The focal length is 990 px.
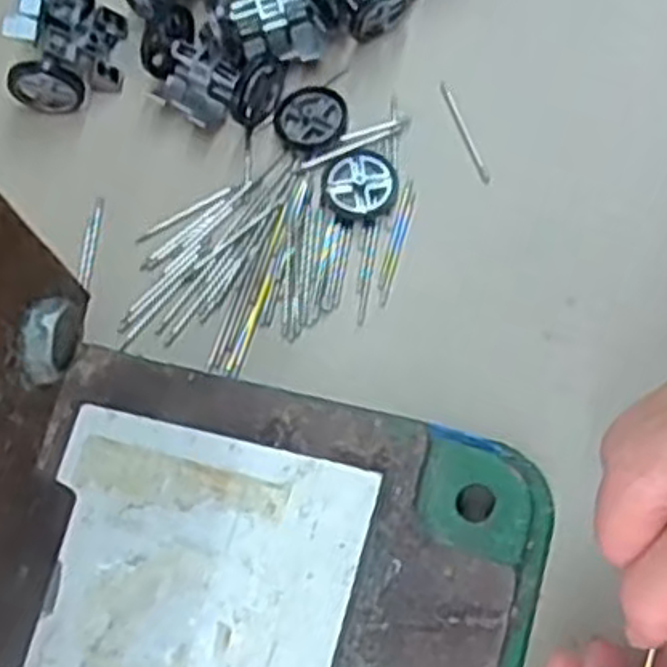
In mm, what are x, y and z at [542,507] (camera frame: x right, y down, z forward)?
(67, 56, 310)

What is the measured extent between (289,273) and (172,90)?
9.1 cm

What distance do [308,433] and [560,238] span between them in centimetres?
12.3

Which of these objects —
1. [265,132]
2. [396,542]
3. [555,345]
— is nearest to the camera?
[396,542]

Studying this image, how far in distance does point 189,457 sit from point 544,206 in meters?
0.161

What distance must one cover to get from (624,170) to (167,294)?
17.3cm

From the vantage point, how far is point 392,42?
0.396 metres

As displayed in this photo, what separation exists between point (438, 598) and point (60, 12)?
266 mm

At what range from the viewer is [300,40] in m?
0.388

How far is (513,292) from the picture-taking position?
351 millimetres

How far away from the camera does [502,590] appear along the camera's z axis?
0.275 metres

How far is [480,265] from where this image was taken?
0.357m

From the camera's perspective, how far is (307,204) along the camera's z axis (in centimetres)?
37.0

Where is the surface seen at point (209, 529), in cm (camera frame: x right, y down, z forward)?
(-3.5, 5.6, 28.1)

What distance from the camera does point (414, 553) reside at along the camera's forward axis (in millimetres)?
283

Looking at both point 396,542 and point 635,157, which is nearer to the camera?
point 396,542

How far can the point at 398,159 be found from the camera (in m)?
0.374

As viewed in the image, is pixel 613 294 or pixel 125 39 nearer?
pixel 613 294

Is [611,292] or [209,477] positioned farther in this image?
[611,292]

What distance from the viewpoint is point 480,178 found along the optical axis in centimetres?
36.8

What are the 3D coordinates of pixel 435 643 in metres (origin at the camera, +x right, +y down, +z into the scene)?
(0.029, 0.088, 0.273)

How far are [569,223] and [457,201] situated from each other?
42 mm

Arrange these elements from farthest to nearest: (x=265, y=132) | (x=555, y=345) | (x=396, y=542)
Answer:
(x=265, y=132) → (x=555, y=345) → (x=396, y=542)
